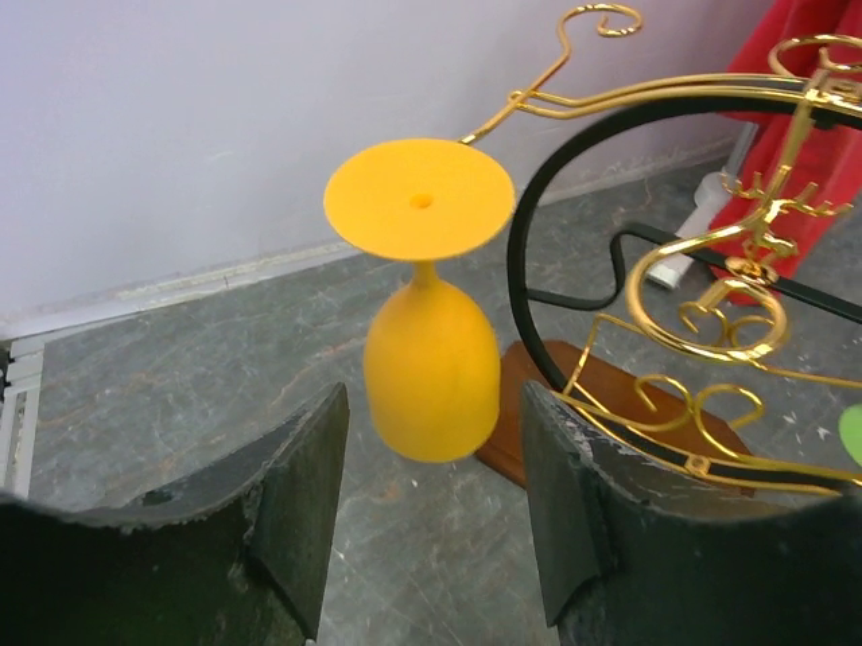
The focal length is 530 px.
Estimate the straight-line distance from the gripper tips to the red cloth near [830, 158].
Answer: 401 mm
